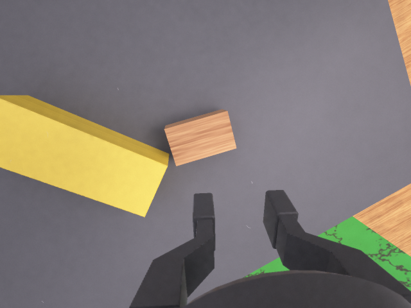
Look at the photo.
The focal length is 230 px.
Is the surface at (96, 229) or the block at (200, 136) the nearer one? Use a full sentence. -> Between the surface at (96, 229) and the block at (200, 136), the one more in the foreground is the block at (200, 136).
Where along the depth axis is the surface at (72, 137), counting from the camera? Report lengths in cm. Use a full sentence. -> The z-distance from the camera to the surface at (72, 137) is 19.4 cm.
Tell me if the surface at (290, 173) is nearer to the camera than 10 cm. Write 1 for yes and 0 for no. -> 0
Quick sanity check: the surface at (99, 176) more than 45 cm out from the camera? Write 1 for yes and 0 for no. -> 0
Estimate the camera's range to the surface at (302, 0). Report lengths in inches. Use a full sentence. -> The range from the camera to the surface at (302, 0) is 9.1 in.
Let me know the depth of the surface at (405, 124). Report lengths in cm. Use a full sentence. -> The camera sees the surface at (405, 124) at a depth of 28.1 cm.
